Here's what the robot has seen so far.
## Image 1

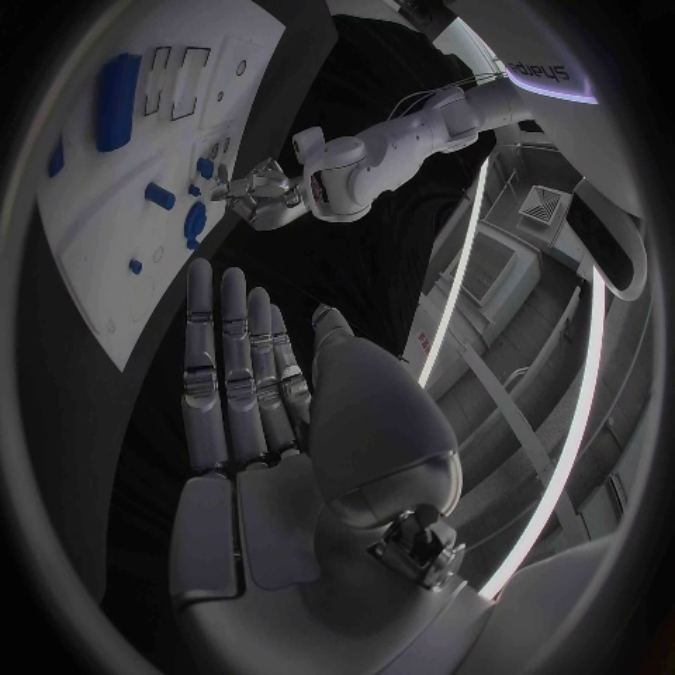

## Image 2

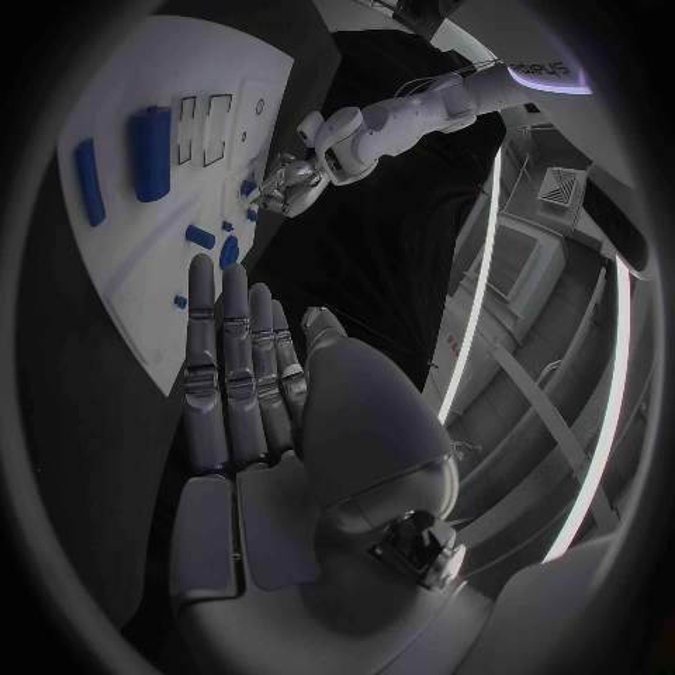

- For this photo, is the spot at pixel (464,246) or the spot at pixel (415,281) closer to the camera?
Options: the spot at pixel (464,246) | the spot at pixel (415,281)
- the spot at pixel (415,281)
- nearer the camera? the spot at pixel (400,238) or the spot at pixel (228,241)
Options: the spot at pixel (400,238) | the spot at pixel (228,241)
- the spot at pixel (228,241)
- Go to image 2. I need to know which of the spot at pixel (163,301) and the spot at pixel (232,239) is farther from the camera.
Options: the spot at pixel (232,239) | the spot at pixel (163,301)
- the spot at pixel (232,239)
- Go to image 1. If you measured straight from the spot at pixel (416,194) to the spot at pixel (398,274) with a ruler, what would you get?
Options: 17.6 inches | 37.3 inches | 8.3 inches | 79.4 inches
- 17.6 inches
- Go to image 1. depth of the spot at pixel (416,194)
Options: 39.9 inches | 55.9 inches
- 39.9 inches
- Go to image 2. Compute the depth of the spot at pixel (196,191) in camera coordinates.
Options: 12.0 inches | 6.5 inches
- 6.5 inches
